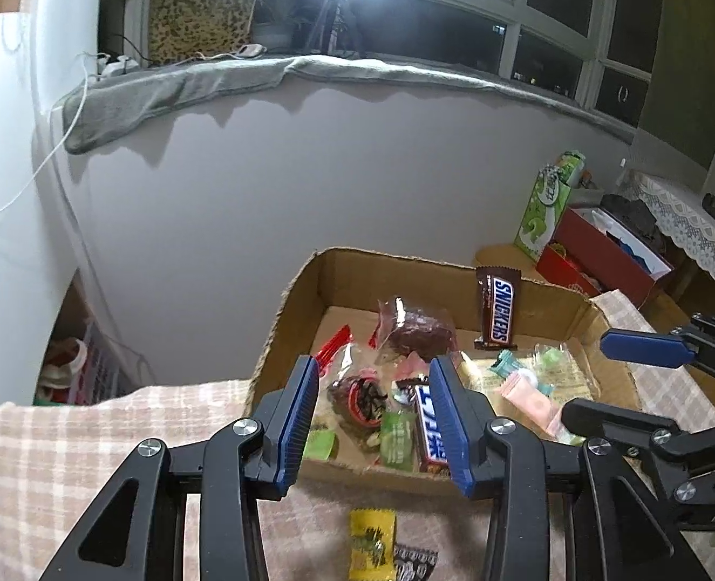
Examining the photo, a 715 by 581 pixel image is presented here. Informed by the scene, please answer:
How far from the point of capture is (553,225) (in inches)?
29.54

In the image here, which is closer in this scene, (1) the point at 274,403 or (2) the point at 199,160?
(1) the point at 274,403

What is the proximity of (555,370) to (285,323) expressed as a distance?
200 mm

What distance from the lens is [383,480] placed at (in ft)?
0.50

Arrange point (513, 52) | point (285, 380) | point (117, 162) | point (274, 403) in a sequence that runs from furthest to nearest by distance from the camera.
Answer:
point (513, 52) → point (117, 162) → point (285, 380) → point (274, 403)

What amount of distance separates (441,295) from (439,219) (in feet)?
1.66

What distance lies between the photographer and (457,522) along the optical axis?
0.17 m

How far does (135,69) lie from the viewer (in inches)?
21.24

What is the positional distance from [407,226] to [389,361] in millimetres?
510

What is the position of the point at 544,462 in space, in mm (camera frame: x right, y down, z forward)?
(42, 40, 60)

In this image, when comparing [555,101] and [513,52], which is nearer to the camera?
[555,101]

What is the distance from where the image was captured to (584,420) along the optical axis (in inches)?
4.25

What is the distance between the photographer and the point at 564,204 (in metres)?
0.70

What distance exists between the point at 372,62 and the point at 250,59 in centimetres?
21.4

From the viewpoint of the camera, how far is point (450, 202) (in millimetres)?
717

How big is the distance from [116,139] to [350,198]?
456 mm

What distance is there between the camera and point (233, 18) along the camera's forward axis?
0.77 m

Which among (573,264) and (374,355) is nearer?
(374,355)

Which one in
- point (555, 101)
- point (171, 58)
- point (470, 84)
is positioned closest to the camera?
point (470, 84)

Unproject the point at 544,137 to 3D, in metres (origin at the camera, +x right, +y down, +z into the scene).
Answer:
(0.465, -0.382, 0.672)

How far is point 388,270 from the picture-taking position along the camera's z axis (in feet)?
0.90

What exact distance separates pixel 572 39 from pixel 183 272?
2104 millimetres

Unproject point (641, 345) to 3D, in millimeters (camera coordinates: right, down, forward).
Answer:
(154, 32, 131)
